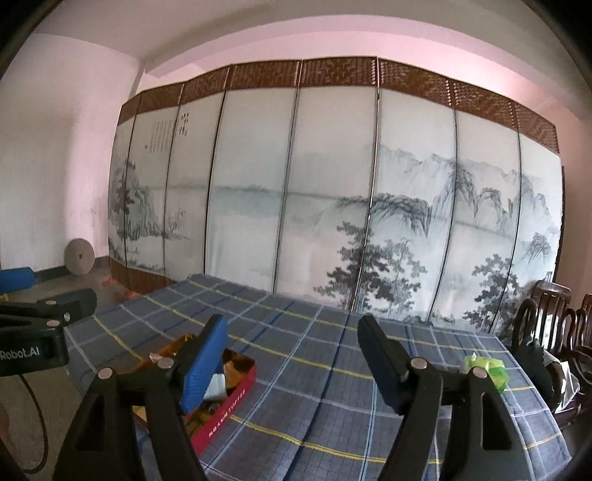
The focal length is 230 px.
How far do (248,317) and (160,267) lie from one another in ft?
4.597

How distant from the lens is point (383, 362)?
82 millimetres

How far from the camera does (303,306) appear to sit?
794 mm

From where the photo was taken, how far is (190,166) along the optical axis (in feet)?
4.588

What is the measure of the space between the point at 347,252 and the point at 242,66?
1460 millimetres

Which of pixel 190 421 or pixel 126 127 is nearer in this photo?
pixel 190 421

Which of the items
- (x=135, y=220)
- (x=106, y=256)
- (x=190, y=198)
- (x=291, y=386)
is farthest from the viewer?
(x=106, y=256)

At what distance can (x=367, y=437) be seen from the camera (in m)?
0.270

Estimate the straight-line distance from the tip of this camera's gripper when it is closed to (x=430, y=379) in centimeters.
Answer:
8.4

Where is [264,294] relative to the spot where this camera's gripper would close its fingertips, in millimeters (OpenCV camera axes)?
(-104, 110, 721)

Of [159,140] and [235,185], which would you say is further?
[159,140]

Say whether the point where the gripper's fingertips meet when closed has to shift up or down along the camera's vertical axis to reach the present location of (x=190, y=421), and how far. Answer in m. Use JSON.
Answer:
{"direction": "down", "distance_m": 0.220}

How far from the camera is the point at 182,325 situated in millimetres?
548

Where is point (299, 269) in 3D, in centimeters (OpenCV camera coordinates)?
(4.4, 7.6, 132.6)

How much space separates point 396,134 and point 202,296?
3.980ft

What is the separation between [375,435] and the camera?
27.4cm

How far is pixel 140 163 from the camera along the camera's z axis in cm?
150.2

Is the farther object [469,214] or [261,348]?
[469,214]

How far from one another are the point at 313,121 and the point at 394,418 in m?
1.360

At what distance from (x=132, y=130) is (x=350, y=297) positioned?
7.406 feet

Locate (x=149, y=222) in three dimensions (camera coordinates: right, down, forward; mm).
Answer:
(-1179, -275, 1606)

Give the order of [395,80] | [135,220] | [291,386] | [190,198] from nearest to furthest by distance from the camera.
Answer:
[291,386] < [395,80] < [190,198] < [135,220]

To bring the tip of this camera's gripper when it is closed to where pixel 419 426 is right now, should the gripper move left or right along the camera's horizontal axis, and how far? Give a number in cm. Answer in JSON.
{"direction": "right", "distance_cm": 3.7}

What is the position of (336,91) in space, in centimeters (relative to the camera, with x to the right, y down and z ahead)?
(26.0, -96.0, 105.7)

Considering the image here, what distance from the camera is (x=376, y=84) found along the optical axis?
962 mm

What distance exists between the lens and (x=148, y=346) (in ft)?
1.385

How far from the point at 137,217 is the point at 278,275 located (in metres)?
1.347
